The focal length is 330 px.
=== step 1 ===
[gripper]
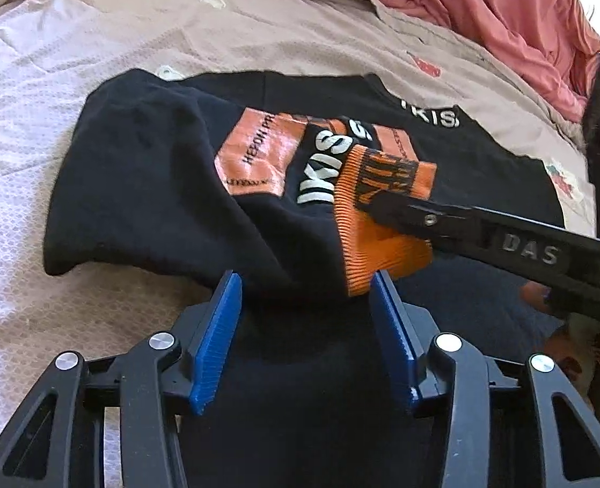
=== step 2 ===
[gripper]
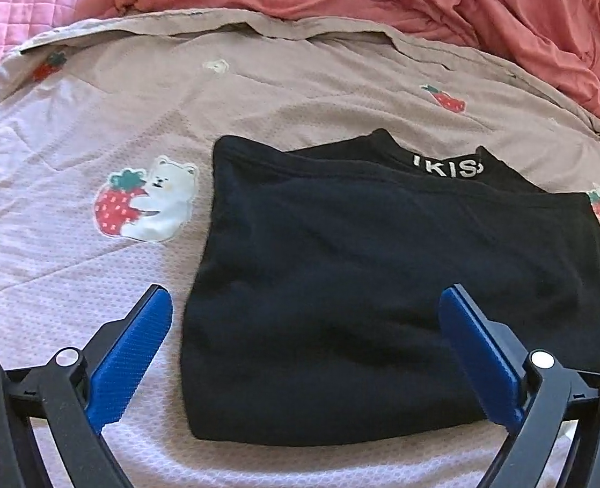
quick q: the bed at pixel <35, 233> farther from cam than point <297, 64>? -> Nope.
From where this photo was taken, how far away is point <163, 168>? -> About 266 millimetres.
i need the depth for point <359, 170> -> About 254 millimetres.
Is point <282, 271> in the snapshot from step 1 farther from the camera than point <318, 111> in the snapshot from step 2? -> Nope.
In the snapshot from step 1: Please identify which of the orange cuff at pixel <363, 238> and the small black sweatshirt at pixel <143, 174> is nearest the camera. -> The small black sweatshirt.
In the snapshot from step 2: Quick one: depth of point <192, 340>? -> About 171 millimetres.
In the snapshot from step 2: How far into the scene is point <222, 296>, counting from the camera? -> About 188 millimetres.
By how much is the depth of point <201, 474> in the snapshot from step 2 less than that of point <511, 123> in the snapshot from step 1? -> 296 millimetres.
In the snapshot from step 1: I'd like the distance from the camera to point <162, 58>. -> About 242 millimetres.
